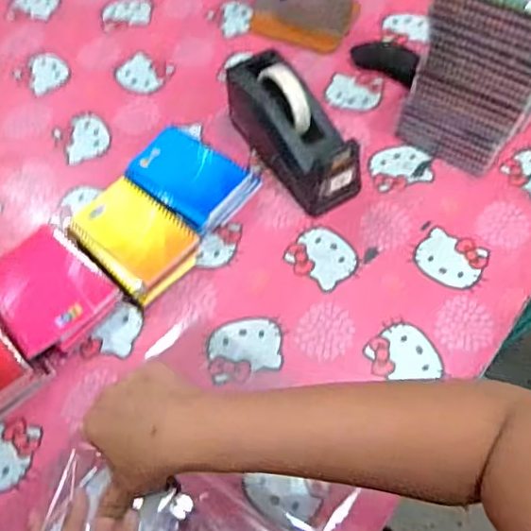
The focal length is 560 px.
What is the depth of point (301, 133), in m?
0.661
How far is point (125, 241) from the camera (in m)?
0.649
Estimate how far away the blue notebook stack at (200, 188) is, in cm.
70.7
